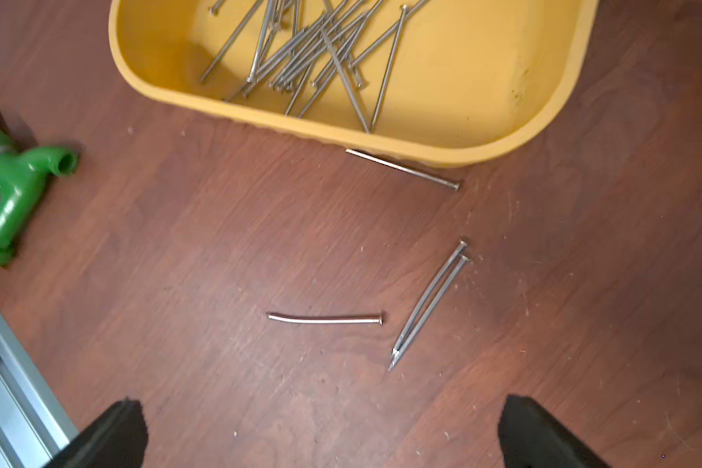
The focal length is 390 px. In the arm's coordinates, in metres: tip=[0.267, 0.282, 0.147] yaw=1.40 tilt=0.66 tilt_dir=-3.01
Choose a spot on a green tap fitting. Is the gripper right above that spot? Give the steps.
Green tap fitting: at (10, 182)
Going straight down, the gripper lands at: (379, 335)
Offset right in the image ≈ -0.266 m
Offset up in the image ≈ 0.091 m
Image right, in the arm's axes = (cos(yaw), sin(yaw)) = (cos(1.40), sin(1.40)) = (0.170, 0.985)
Image up, in the arm's axes = (-sin(yaw), cos(yaw)) = (-0.985, 0.170)
Move = offset right * image right + offset up * image up = -0.266 * (0.170, 0.985) + 0.091 * (-0.985, 0.170) = (-0.135, -0.247) m
New position = tip + move = (0.267, 0.282) + (-0.135, -0.247) = (0.132, 0.035) m
Distance to move = sqrt((-0.135)^2 + (-0.247)^2) = 0.281 m
Lined up (within 0.02 m)? 0.281 >= 0.02, so no
